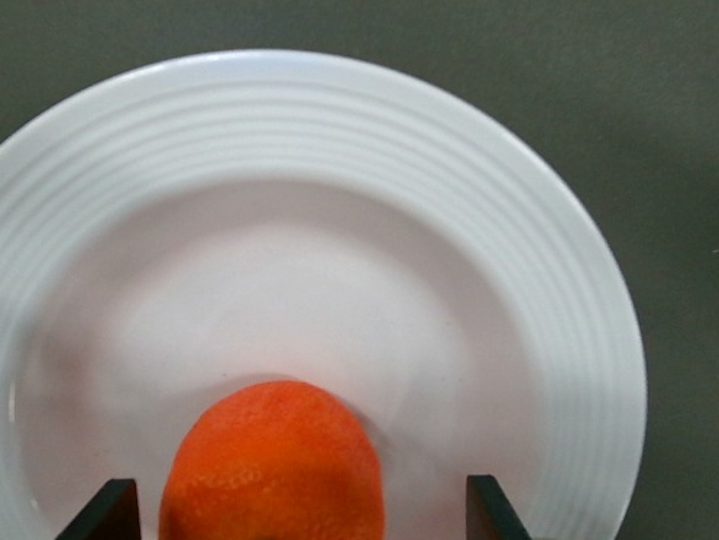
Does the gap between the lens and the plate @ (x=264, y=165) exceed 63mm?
Yes
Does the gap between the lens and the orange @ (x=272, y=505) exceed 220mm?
No
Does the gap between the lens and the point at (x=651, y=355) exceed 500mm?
No
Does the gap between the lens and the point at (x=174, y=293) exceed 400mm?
No
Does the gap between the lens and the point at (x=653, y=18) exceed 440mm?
No
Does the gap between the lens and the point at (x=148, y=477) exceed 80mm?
Yes
